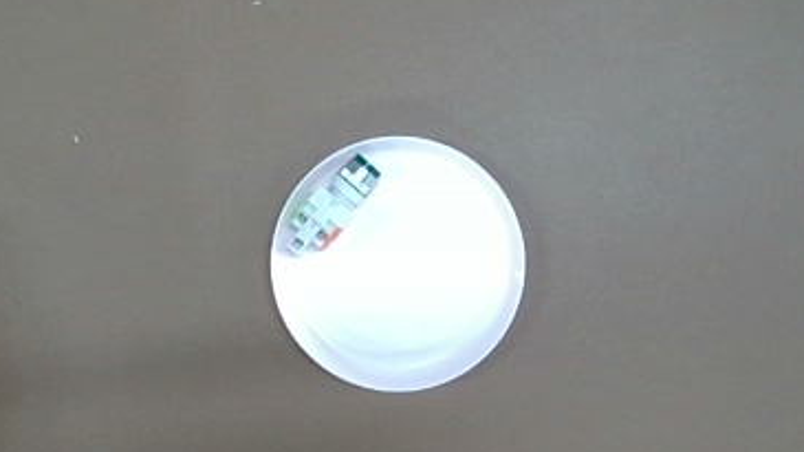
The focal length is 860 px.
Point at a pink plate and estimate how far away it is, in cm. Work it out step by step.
Location: (410, 285)
Edges: (269, 265), (525, 265)
Span in the image = 525 - 269 = 256 px
Physical span: about 18.6 cm
Depth = focal length * physical span / span in the image = 860 * 18.6 / 256 = 62.5 cm
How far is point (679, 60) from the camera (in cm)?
60.9
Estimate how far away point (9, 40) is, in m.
0.627
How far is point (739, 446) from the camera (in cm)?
64.4
